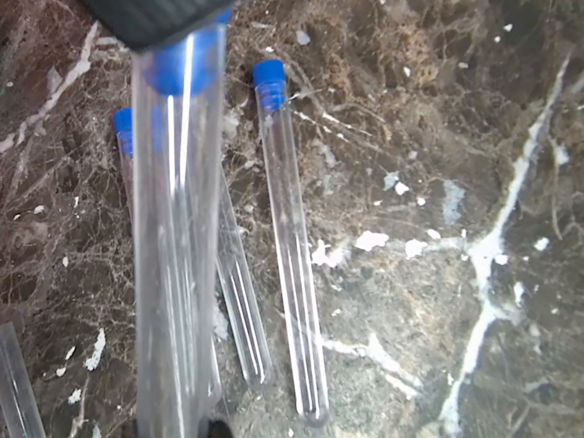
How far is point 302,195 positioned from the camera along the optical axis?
22.5cm

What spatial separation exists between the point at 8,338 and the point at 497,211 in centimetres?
24.2

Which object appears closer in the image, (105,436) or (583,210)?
(105,436)

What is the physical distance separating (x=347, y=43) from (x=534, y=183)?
0.11 m

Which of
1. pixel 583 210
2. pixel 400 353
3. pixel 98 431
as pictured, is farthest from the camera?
pixel 583 210

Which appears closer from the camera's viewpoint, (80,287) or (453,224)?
(80,287)

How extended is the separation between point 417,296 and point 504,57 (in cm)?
12.1

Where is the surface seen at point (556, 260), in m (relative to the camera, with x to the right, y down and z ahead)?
(0.116, 0.017, 0.247)

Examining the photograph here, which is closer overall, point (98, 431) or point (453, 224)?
point (98, 431)

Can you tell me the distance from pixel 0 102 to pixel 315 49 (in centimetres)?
16.9

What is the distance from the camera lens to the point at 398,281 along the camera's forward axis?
0.23 metres

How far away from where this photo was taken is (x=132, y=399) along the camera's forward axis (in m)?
0.20

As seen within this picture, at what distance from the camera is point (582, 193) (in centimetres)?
25.3

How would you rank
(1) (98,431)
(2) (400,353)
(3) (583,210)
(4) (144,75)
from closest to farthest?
(4) (144,75), (1) (98,431), (2) (400,353), (3) (583,210)

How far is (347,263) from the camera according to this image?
0.23 m

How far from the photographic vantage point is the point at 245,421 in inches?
8.25

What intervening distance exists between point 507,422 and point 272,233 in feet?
0.42

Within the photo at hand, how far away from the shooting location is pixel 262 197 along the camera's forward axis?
0.22 m

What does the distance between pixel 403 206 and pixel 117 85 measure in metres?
0.15

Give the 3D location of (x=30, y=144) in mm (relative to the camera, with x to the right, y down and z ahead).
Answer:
(-135, -36, 198)

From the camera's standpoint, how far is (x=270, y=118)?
223 mm

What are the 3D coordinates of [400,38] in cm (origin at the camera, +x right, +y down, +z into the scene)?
(5.2, -8.7, 24.4)

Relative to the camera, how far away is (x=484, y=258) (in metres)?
0.24
